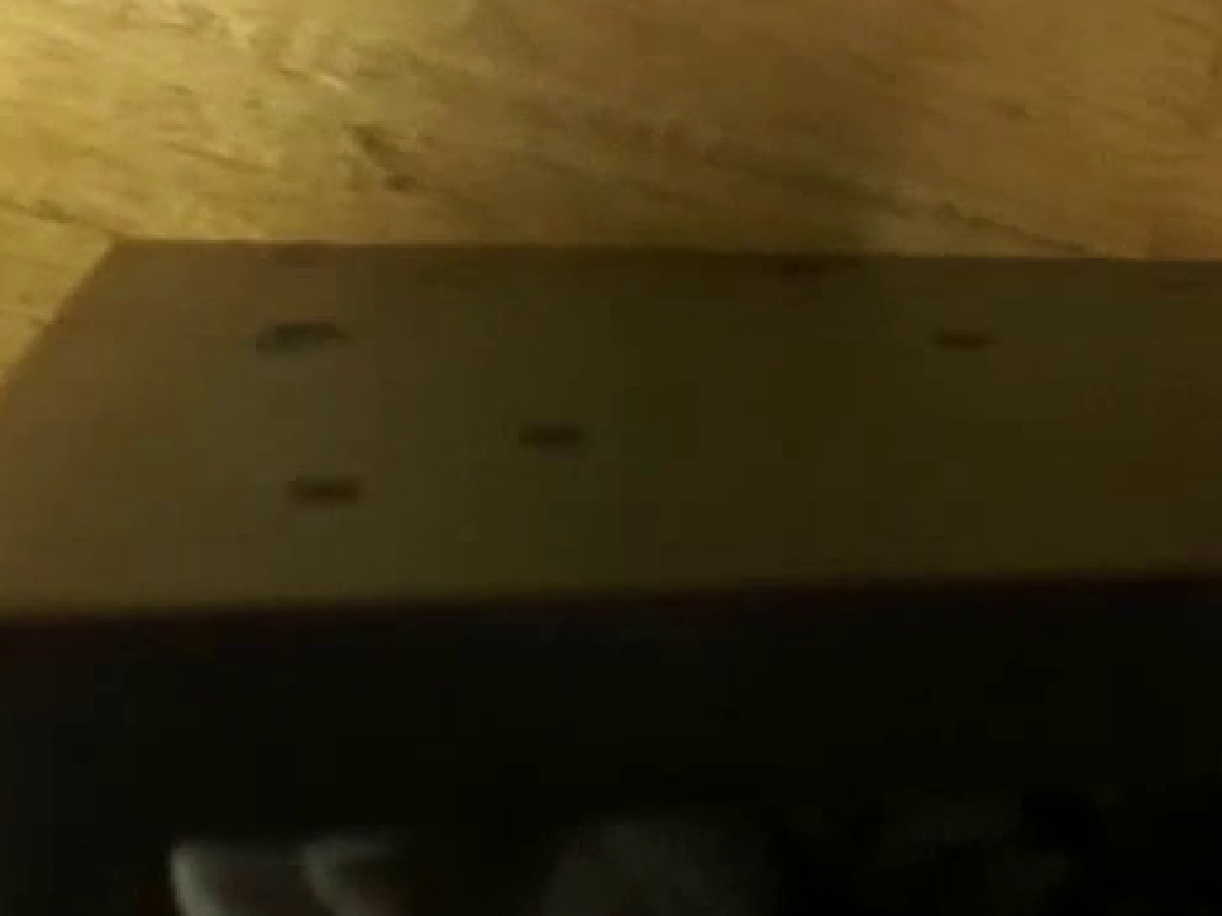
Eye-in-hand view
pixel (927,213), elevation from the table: 0.0 centimeters
